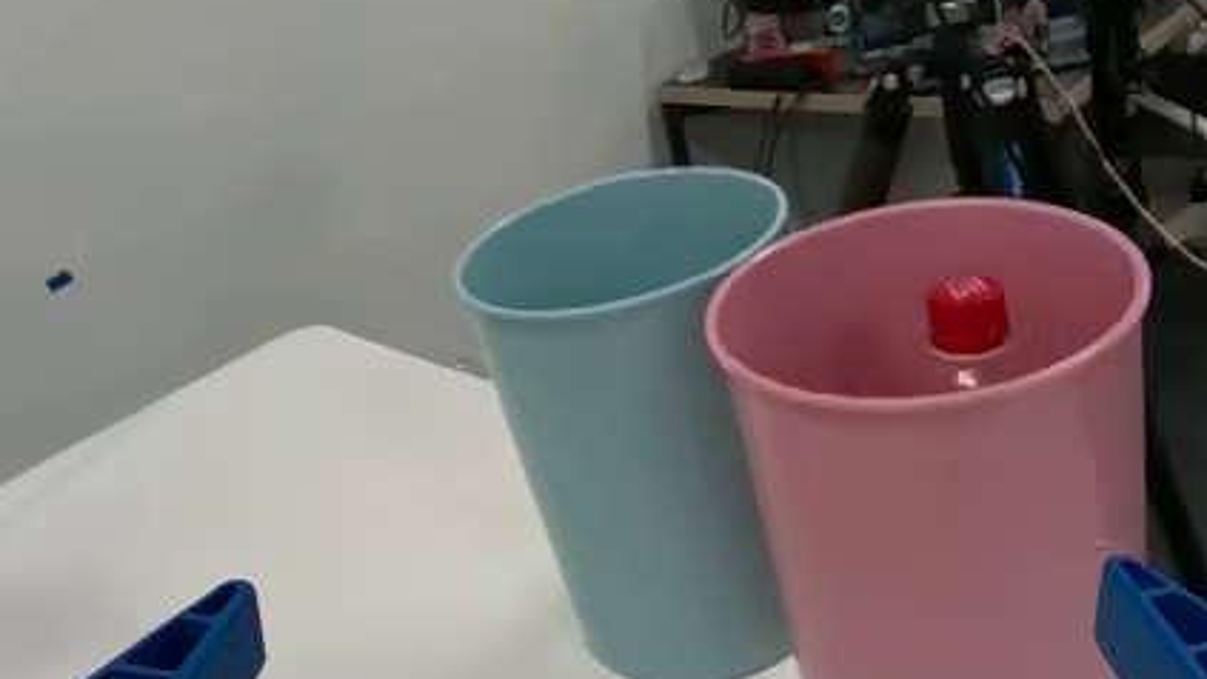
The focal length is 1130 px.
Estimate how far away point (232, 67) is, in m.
1.538
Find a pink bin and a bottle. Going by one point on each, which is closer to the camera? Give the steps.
Pink bin: pixel (940, 603), depth ≈ 39.6 cm
Bottle: pixel (968, 329), depth ≈ 44.2 cm
Comparison: 39.6 < 44.2
Answer: pink bin
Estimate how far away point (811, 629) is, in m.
0.447
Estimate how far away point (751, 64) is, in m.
1.986
